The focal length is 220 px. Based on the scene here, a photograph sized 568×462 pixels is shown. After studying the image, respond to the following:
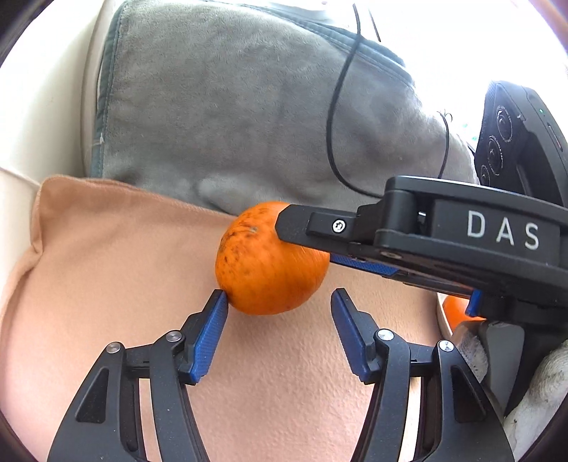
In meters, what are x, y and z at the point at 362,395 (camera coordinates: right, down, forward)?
(0.066, 0.126, 0.131)

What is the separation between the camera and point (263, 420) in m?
0.099

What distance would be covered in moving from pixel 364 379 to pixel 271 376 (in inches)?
3.24

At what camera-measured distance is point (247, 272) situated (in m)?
0.105

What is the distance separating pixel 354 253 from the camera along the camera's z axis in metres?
0.075

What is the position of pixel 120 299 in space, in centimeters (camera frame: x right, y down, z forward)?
(-11.1, 4.4, 11.7)

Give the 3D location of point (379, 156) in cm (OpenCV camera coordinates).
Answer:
(10.0, -8.0, 19.4)

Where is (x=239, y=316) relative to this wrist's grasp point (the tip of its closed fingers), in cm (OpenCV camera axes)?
(-2.9, 2.4, 2.0)

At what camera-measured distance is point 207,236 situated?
0.625ft

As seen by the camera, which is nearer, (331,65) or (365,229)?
(365,229)

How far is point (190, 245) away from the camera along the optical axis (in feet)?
0.580

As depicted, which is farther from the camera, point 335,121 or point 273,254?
point 335,121

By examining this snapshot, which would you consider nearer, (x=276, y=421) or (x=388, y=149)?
(x=276, y=421)

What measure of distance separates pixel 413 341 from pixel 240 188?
247 millimetres

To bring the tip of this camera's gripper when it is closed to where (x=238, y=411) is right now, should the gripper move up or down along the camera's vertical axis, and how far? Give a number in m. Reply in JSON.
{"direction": "down", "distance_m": 0.071}

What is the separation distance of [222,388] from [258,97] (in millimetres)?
217

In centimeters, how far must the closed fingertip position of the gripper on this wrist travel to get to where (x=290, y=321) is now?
4.6

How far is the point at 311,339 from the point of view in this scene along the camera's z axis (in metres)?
0.157

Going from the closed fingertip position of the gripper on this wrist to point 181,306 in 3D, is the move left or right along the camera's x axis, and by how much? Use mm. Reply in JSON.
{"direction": "left", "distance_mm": 69}

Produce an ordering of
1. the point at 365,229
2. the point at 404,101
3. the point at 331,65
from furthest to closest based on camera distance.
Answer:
the point at 404,101
the point at 331,65
the point at 365,229

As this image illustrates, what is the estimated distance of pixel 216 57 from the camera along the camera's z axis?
12.9 cm

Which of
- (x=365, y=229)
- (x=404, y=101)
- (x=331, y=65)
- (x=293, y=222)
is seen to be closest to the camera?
(x=365, y=229)

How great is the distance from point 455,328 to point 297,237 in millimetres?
250

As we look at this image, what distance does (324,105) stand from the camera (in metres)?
0.156

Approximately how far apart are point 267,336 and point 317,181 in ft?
0.487

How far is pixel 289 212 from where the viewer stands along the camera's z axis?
0.100 metres

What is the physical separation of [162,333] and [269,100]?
19.5 cm
